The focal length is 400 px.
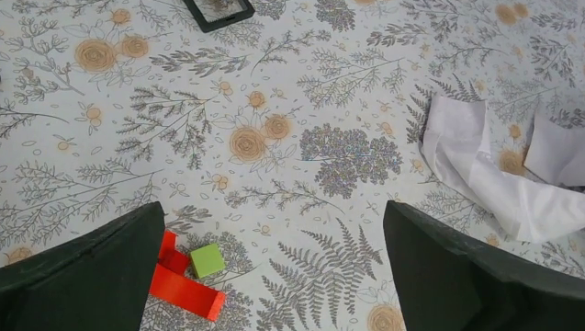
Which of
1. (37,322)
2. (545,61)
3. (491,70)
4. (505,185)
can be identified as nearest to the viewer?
(37,322)

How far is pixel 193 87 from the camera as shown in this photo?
1.389ft

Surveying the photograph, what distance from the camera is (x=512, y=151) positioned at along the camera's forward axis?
21.71 inches

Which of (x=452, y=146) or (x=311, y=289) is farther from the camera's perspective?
(x=452, y=146)

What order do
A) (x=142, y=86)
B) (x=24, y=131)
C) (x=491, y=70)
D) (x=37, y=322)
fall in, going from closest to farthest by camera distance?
(x=37, y=322), (x=24, y=131), (x=142, y=86), (x=491, y=70)

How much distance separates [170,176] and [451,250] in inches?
13.10

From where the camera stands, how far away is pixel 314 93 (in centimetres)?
47.3

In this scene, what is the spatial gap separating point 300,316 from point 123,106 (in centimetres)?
27.4

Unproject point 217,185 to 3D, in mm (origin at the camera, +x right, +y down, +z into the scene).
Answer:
(-77, 20, 400)

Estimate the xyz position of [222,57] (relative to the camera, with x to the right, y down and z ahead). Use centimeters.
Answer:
(-8.0, -12.3, 44.6)

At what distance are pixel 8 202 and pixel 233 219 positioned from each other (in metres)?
0.200

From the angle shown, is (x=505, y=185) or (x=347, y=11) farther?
(x=347, y=11)

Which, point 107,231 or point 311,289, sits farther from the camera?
point 311,289

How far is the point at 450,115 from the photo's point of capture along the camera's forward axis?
498mm

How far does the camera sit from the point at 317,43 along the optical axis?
496mm

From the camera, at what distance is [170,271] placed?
0.345m

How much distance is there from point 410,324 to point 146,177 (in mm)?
314

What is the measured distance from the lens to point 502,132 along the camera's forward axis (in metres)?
0.556

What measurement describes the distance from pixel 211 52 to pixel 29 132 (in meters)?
0.201

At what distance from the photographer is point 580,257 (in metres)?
0.532

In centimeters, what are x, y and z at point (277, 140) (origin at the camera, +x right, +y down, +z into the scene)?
(-1.7, -2.8, 43.7)

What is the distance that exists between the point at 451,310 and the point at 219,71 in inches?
15.42

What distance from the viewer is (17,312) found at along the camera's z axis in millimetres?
66
